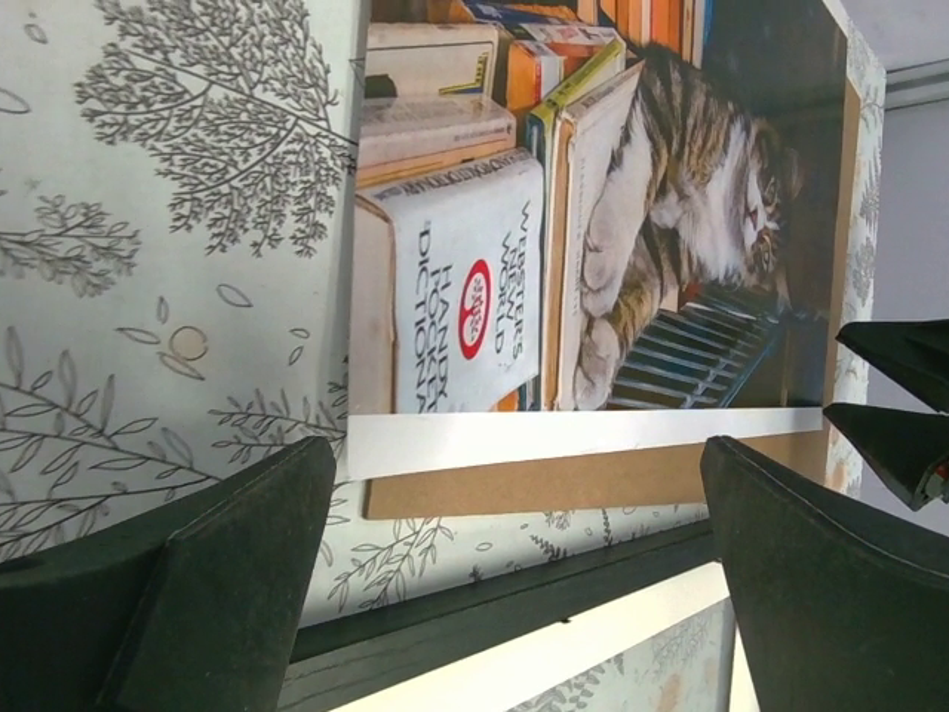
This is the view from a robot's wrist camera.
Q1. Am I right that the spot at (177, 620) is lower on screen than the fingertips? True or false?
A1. True

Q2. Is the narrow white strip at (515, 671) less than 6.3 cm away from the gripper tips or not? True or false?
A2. False

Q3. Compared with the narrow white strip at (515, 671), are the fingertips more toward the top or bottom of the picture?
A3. Top

